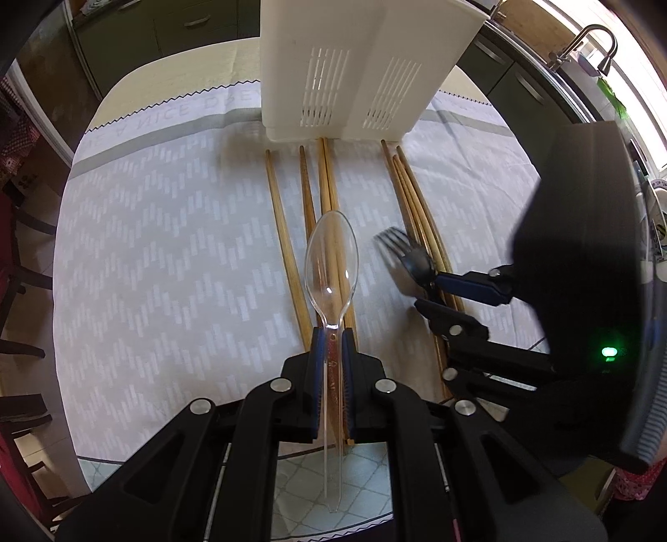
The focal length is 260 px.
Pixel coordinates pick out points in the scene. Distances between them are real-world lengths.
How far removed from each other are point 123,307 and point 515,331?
33.7cm

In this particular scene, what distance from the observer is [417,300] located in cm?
16.9

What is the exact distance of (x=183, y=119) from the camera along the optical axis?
0.618ft

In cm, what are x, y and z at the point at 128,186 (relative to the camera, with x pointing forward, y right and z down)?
(16.3, -17.8, -7.6)

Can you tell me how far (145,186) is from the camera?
0.167 metres

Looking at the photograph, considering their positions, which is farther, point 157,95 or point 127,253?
point 157,95

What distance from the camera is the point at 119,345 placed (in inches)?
5.30

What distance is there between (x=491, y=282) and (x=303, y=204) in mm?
141

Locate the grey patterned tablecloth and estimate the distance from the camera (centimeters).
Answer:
[167, 250], 15.9 centimeters

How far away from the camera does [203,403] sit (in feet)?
0.216

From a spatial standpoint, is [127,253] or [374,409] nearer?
[374,409]

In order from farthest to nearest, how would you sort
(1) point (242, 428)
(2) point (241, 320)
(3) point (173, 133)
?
1. (3) point (173, 133)
2. (2) point (241, 320)
3. (1) point (242, 428)

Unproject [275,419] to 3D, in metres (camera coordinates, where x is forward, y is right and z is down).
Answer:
(0.067, -0.017, 0.044)

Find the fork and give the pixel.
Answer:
(410, 254)

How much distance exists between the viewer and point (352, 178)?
200 mm

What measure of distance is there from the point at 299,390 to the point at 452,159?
26.1 centimetres

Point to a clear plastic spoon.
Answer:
(332, 259)

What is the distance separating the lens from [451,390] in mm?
103

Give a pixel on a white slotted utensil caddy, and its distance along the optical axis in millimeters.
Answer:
[358,67], 128 millimeters

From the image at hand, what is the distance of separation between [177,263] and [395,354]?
0.550ft

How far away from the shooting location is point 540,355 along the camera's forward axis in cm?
8.1
